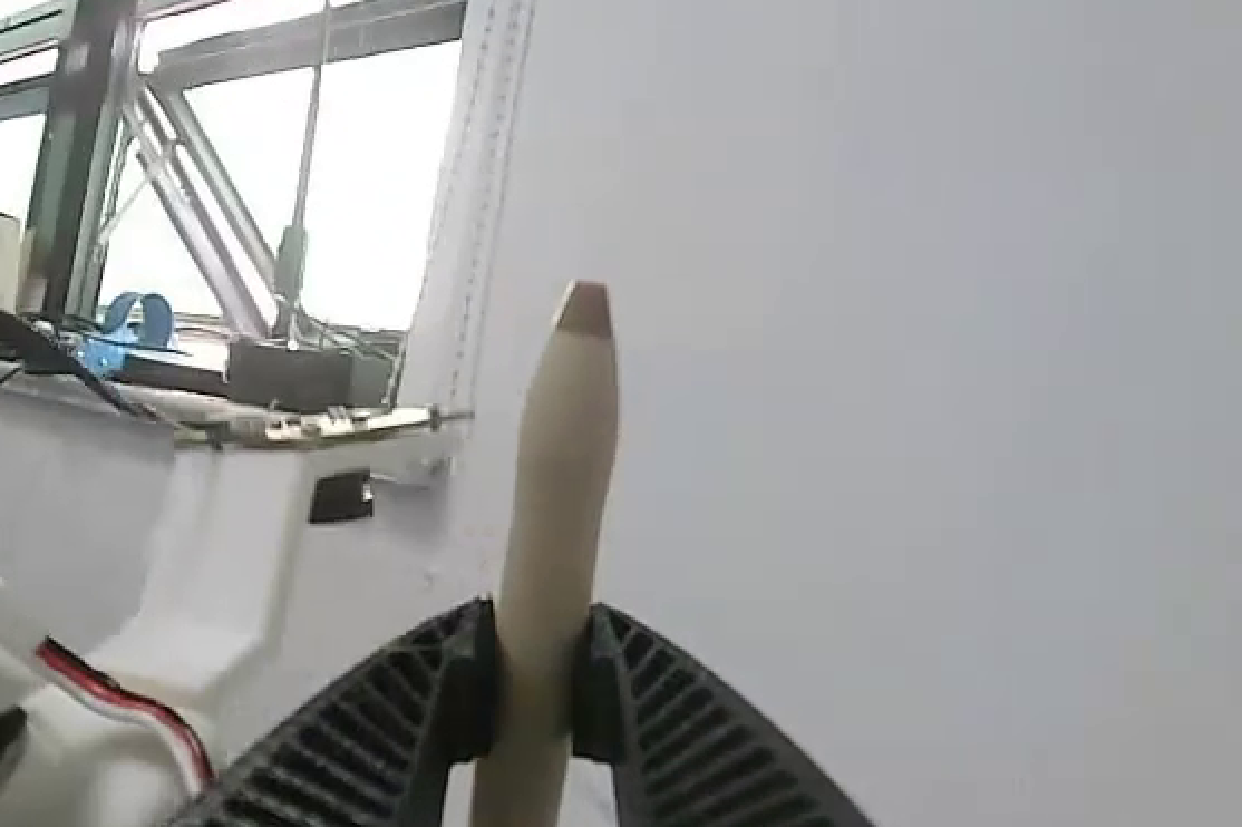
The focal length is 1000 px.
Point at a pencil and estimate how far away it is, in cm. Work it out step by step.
Location: (558, 444)
Endpoints: (493, 613), (583, 627)
Span in pixels = √((583 - 493)² + (627 - 613)²) = 91 px
True span ≈ 1.1 cm
Distance from the camera = focal length × true span / span in pixels = 1000 × 1.1 / 91 = 12.1 cm
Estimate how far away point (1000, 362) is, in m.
0.530
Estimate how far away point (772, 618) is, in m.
0.600
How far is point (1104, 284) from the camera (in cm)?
50.4
